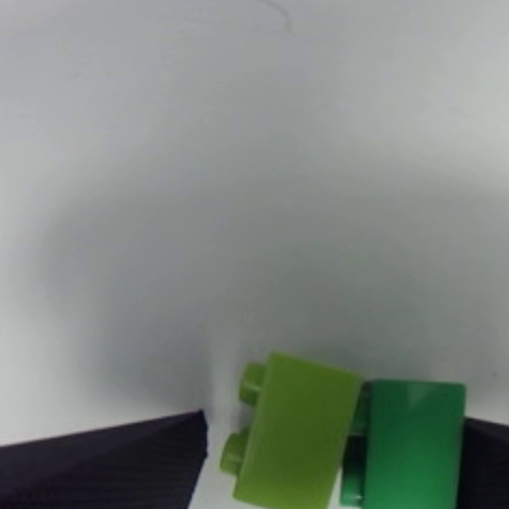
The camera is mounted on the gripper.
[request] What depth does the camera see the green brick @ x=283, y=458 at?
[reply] That's 9.7 centimetres.
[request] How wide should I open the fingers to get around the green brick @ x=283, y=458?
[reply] I'd put it at 2.0 centimetres.
